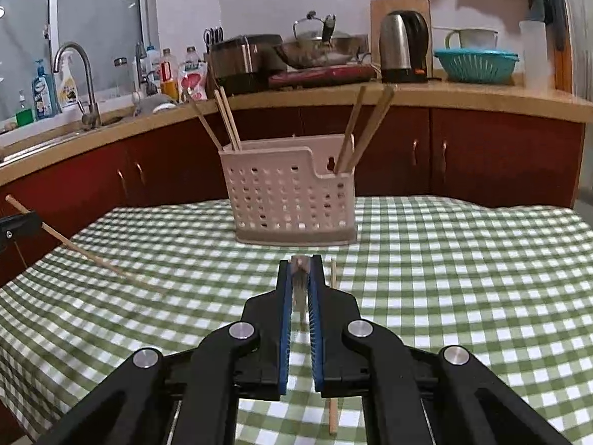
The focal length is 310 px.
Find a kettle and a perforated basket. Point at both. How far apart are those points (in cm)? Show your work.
Kettle: at (403, 30), depth: about 77.7 cm
Perforated basket: at (285, 197), depth: about 42.2 cm
Offset in the image plane: about 57.5 cm
Depth offset = 77.7 - 42.2 = 35.5 cm
Distance = sqrt(offset in the image plane^2 + depth offset^2) = sqrt(57.5^2 + 35.5^2) = 67.6 cm
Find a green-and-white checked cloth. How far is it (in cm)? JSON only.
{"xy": [524, 286], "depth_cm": 28.3}
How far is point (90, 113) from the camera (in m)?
1.024
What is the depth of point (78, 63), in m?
1.073
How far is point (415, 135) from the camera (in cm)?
68.1
